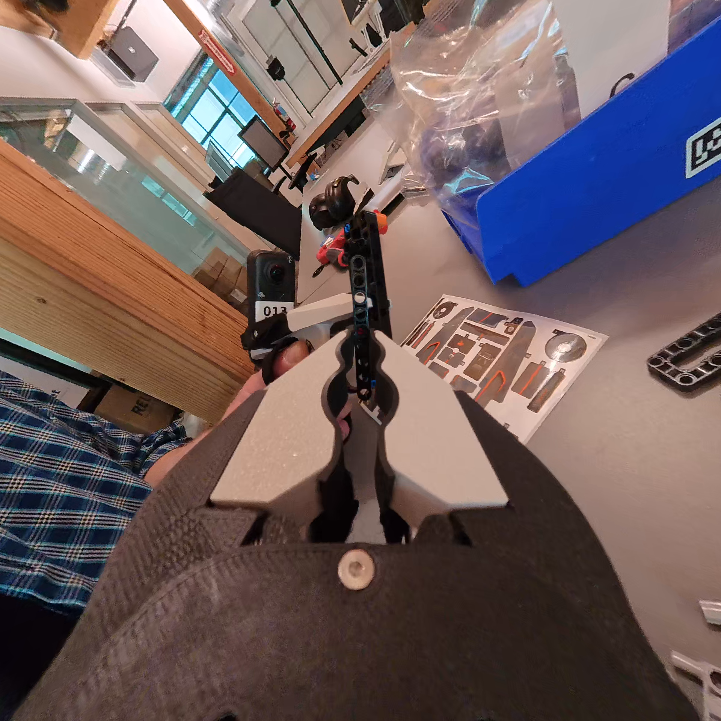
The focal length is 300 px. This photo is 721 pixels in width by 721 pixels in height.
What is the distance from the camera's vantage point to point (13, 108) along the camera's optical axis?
2.406 metres

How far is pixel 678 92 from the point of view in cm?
16.7

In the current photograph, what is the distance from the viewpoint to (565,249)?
0.236 meters

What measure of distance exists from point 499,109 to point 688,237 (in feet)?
0.494

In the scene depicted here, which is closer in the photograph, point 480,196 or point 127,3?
point 480,196

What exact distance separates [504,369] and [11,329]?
67.9 centimetres

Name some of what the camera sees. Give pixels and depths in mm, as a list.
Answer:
- thinner black beam (359, 312): 146 mm

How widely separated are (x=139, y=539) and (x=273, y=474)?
0.085 ft

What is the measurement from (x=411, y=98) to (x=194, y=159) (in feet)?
18.946

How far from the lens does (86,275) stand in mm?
433

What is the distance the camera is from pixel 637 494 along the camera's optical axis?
150mm

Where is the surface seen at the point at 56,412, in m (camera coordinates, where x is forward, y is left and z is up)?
(0.316, 0.317, -0.055)

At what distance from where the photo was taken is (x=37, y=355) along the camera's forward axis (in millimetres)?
514

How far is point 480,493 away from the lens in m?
0.065

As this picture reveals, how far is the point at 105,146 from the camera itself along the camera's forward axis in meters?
3.224

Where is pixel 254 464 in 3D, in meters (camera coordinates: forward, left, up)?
(0.071, 0.025, -0.024)

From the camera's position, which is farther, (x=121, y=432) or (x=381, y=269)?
(x=121, y=432)

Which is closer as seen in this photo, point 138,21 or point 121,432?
point 121,432
